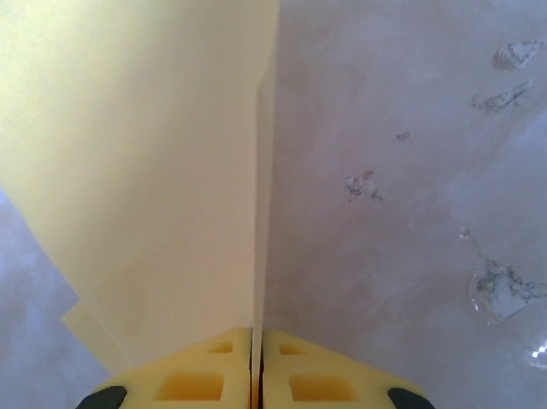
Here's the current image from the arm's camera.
Operator: Report the depth value at the spot at pixel 359,112. Give it in inches. Number only.
Robot: 4.2
Operator: Is distance camera to the spot at pixel 414,118 smaller than 3 inches?
Robot: no
Operator: distance from the spot at pixel 414,118 to the spot at pixel 359,112 in inches? Number only.
Robot: 0.6
Operator: How far into the scene is the spot at pixel 304,47, counting from the camera in inches? Number only.
Robot: 4.4
Operator: Can you tell how far the spot at pixel 531,187 is from the camera in inches? Number only.
Robot: 3.6
Operator: Need to know if the spot at pixel 271,124 is further from the camera than the spot at pixel 236,348.
Robot: yes
